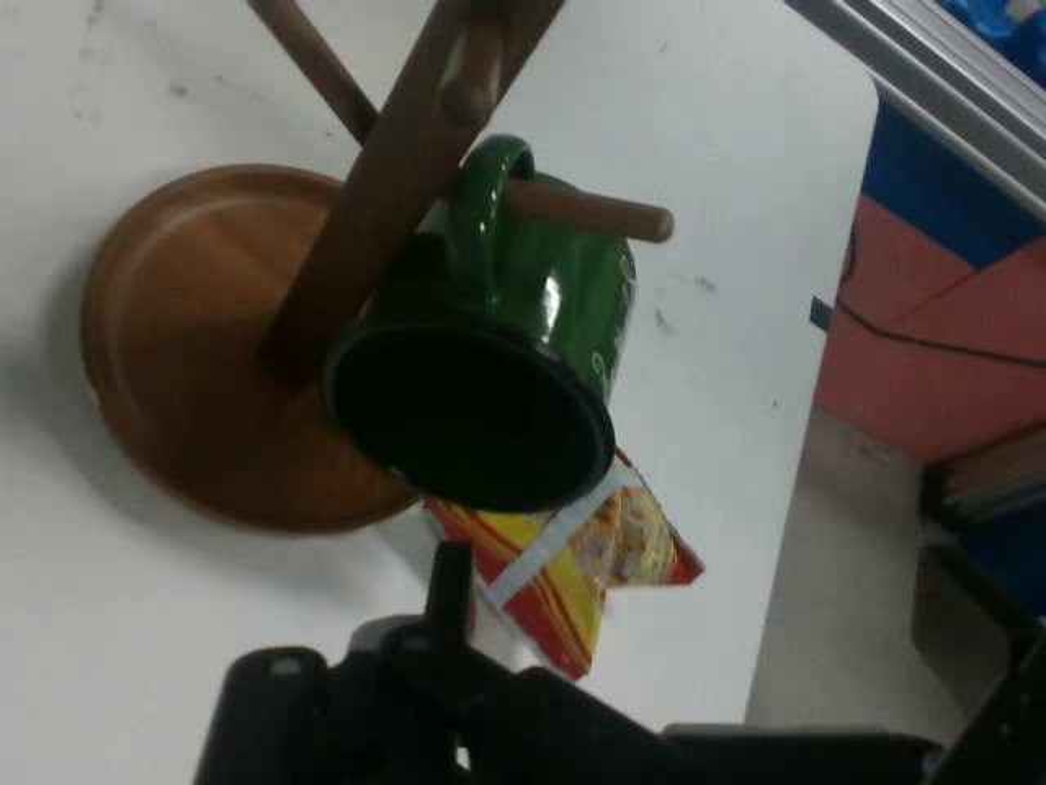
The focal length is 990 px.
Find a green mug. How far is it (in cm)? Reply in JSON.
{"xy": [469, 376], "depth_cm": 34.7}
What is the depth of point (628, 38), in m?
0.557
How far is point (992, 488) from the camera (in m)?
1.261
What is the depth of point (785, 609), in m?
1.192
